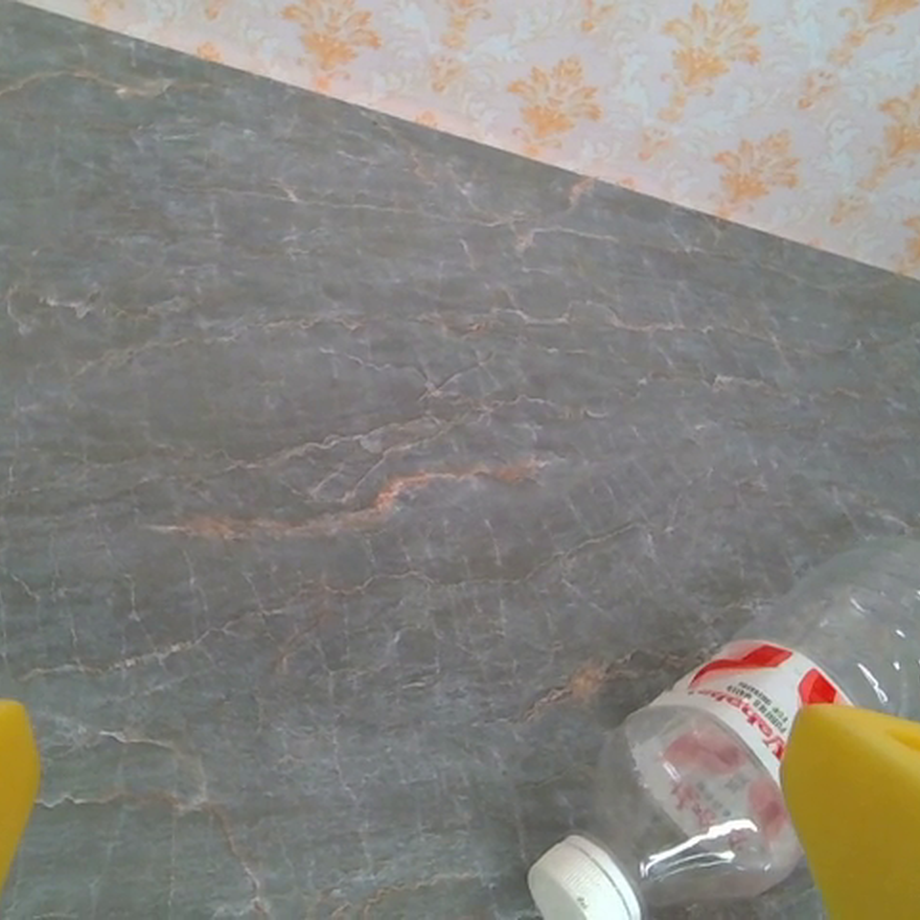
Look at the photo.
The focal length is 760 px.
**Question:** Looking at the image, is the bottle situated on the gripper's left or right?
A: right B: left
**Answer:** A

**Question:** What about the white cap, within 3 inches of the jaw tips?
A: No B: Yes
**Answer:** A

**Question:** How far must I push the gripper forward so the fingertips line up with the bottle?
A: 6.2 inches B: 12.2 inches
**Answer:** A

